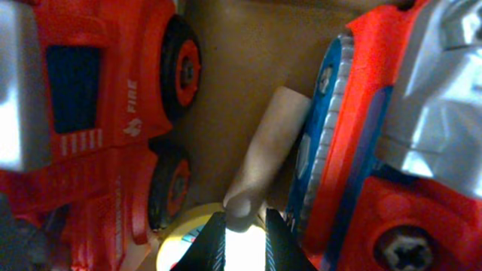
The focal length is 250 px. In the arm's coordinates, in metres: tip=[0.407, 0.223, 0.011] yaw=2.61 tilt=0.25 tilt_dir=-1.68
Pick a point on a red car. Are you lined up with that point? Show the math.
Red car: at (101, 56)
Spot straight below the gripper: (240, 214)
Error right in the picture ≈ -0.029 m
Error up in the picture ≈ 0.059 m
Picture right, in the arm's axes = (cos(yaw), sin(yaw)) = (cos(2.61), sin(2.61)) = (-0.862, 0.507)
Picture up, in the arm's axes = (-sin(yaw), cos(yaw)) = (-0.507, -0.862)
Move = error right × picture right + error up × picture up = -0.029 × (-0.862, 0.507) + 0.059 × (-0.507, -0.862) = (-0.005, -0.066) m
Goal = tip + move = (0.407, 0.223) + (-0.005, -0.066) = (0.402, 0.157) m
Distance to move = √((-0.005)² + (-0.066)²) = 0.066 m
Lined up (within 0.02 m)? 0.066 ≥ 0.02, so no
